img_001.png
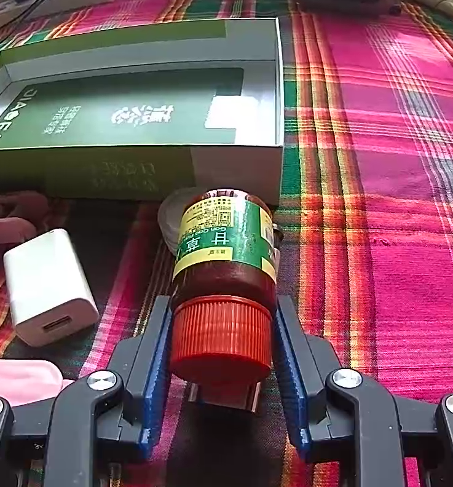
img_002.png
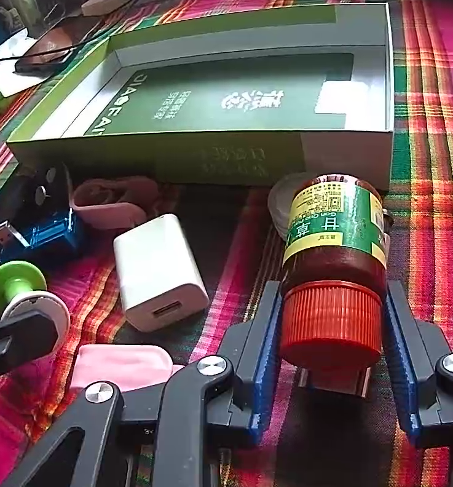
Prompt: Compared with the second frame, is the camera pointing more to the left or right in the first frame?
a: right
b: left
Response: a

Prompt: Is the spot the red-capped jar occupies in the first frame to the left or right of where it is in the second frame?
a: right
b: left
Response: b

